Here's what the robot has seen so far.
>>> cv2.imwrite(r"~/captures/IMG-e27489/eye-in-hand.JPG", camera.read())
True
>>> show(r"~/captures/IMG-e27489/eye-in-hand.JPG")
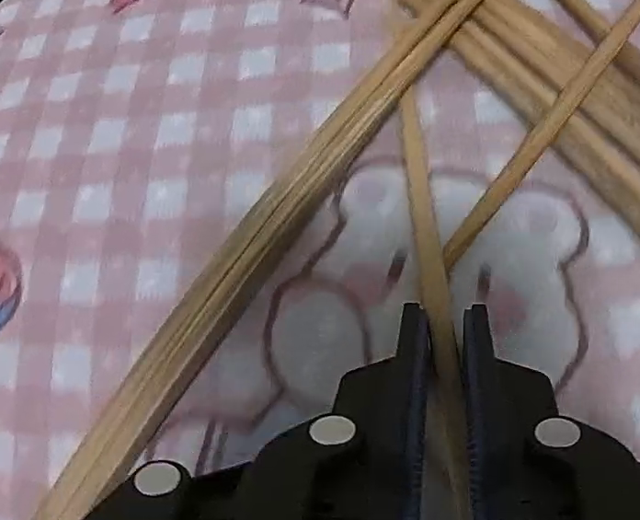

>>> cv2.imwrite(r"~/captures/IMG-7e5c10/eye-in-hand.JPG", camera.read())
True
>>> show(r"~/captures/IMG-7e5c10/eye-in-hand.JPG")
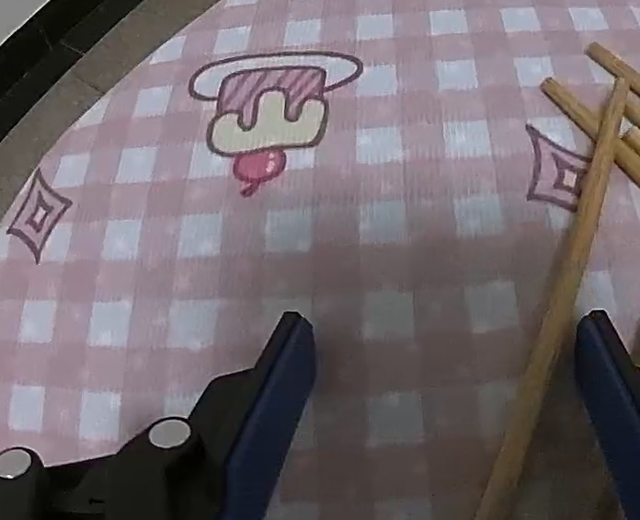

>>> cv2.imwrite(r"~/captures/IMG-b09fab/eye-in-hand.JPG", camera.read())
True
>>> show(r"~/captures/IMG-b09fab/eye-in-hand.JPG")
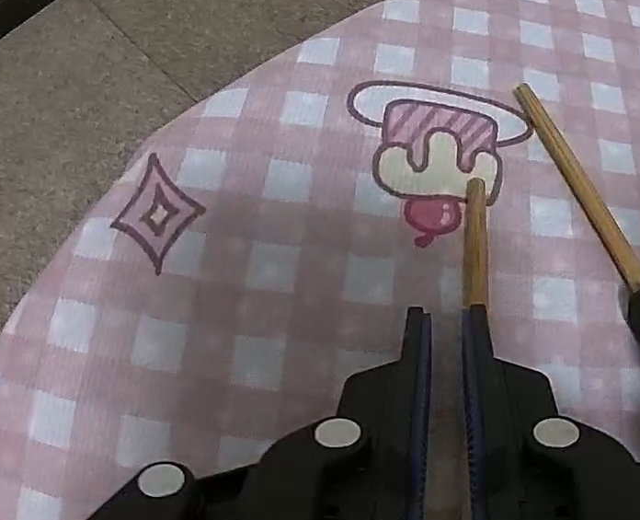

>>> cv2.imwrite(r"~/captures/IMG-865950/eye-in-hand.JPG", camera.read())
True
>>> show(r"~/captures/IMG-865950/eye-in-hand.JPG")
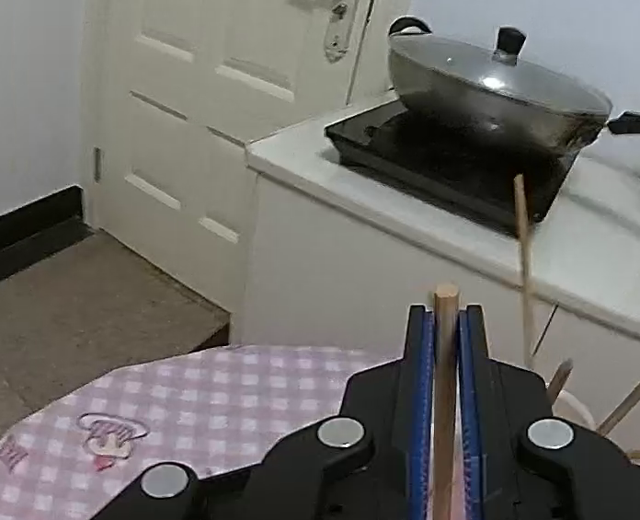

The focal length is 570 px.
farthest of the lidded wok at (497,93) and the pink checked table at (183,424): the lidded wok
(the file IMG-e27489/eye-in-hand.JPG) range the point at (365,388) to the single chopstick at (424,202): 0.064 meters
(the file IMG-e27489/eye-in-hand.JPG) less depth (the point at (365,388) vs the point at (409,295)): the point at (365,388)
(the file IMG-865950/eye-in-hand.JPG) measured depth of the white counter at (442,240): 0.588 meters
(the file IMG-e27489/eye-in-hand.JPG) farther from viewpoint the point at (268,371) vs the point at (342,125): the point at (342,125)
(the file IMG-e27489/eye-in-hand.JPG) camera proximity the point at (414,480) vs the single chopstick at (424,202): the point at (414,480)
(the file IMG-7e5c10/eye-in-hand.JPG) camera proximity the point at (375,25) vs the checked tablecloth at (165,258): the checked tablecloth at (165,258)
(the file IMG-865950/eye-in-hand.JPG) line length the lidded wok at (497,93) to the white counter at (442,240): 0.176 meters
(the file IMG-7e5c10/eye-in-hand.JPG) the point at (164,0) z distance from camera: 1.306 meters
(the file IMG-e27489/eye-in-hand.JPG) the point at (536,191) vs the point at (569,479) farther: the point at (536,191)
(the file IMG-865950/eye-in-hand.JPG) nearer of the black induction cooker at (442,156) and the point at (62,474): the point at (62,474)
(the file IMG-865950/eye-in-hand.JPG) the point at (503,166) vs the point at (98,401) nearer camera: the point at (98,401)
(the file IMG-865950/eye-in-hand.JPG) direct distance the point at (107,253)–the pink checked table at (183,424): 1.432 meters
